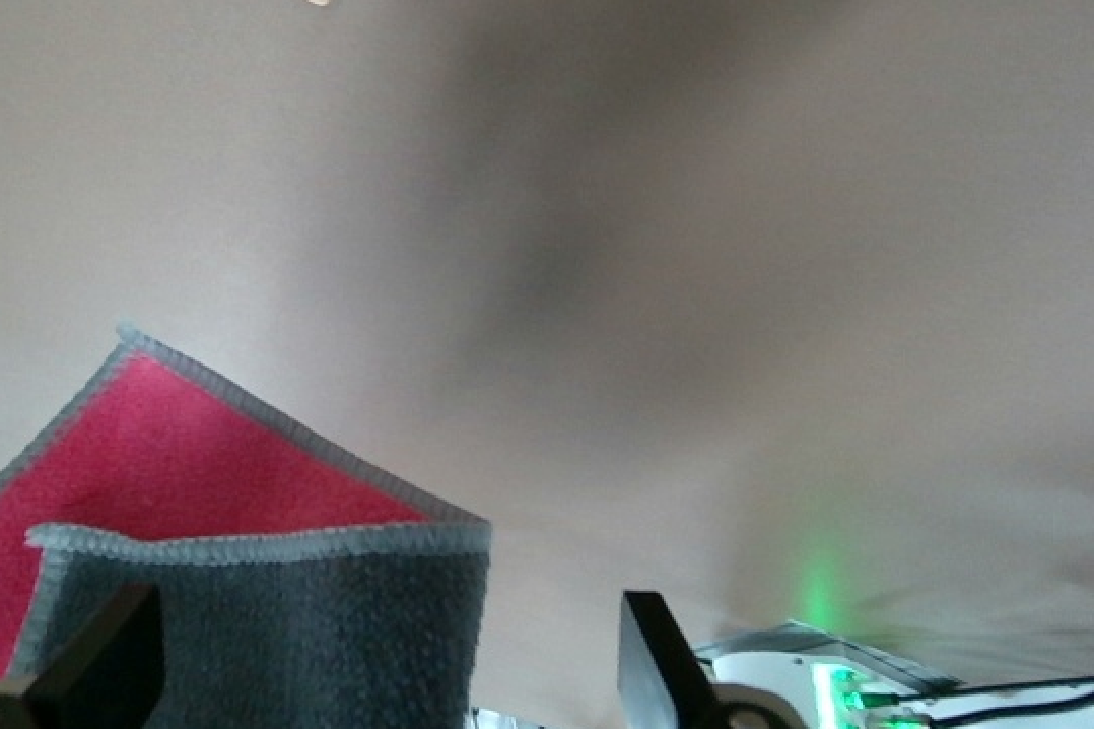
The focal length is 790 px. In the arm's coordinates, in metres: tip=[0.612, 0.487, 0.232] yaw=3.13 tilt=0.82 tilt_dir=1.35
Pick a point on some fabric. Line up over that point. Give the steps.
Fabric: at (297, 559)
Going straight down, the gripper lands at: (397, 605)
Offset right in the image ~ -0.021 m
Offset up in the image ~ 0.009 m
Image right, in the arm's axes = (cos(yaw), sin(yaw)) = (cos(3.13), sin(3.13)) = (-1.000, 0.012)
Image up, in the arm's axes = (-sin(yaw), cos(yaw)) = (-0.012, -1.000)
Move = offset right * image right + offset up * image up = -0.021 * (-1.000, 0.012) + 0.009 * (-0.012, -1.000) = (0.021, -0.009) m
Goal = tip + move = (0.612, 0.487) + (0.021, -0.009) = (0.633, 0.478) m
Length of the move = sqrt(0.021**2 + (-0.009)**2) = 0.023 m
Lined up before the move (within 0.02 m)? 0.023 >= 0.02, so no
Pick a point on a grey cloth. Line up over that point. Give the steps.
Grey cloth: at (319, 650)
Going straight down, the gripper lands at: (397, 605)
Offset right in the image ~ -0.012 m
Offset up in the image ~ 0.006 m, after correcting for the viewing angle (in raw pixels, the point is below the landing spot)
Image right, in the arm's axes = (cos(yaw), sin(yaw)) = (cos(3.13), sin(3.13)) = (-1.000, 0.012)
Image up, in the arm's axes = (-sin(yaw), cos(yaw)) = (-0.012, -1.000)
Move = offset right * image right + offset up * image up = -0.012 * (-1.000, 0.012) + 0.006 * (-0.012, -1.000) = (0.012, -0.006) m
Goal = tip + move = (0.612, 0.487) + (0.012, -0.006) = (0.624, 0.481) m
Length of the move = sqrt(0.012**2 + (-0.006)**2) = 0.013 m
Lined up before the move (within 0.02 m)? 0.013 < 0.02, so yes
